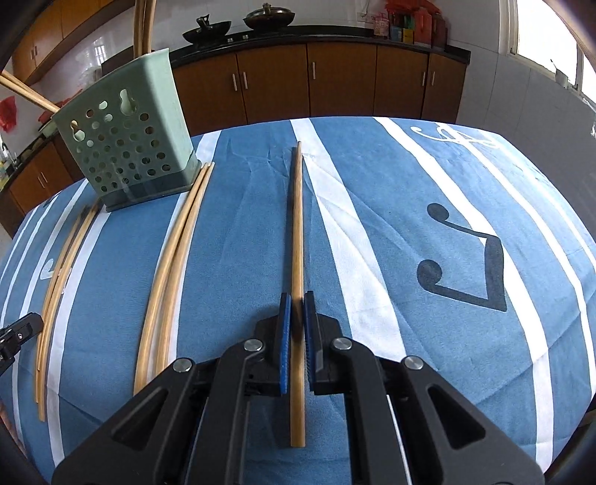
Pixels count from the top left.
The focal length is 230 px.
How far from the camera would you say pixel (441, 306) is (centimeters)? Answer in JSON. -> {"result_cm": 12.2}
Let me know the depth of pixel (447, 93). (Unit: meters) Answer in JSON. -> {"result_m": 1.123}
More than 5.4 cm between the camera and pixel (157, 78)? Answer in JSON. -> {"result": true}
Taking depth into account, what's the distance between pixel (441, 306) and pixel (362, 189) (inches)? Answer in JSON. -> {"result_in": 4.8}
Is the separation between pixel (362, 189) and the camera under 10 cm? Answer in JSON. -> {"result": false}
